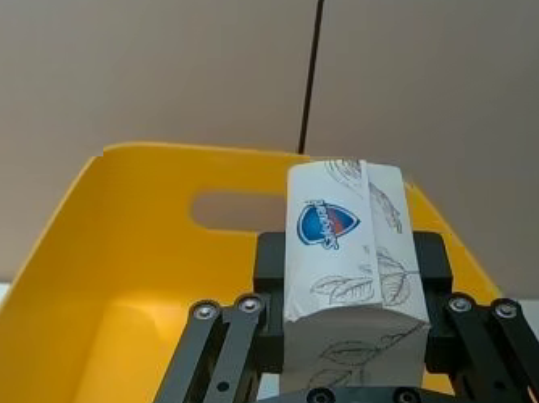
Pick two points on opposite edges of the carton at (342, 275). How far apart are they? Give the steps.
Real size ≈ 3.2 cm
Endpoints: (284, 274), (419, 278)
Size in the image = sqrt((419 - 284)^2 + (278 - 274)^2) = 135 px
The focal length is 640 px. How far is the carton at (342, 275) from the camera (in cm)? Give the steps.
Depth = focal length * real size / size in the image = 640 * 3.2 / 135 = 15.2 cm
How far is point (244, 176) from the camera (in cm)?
42.9
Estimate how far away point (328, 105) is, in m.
0.45
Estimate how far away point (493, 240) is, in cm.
51.2
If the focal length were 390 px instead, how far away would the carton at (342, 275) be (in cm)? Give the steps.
Depth = focal length * real size / size in the image = 390 * 3.2 / 135 = 9.2 cm
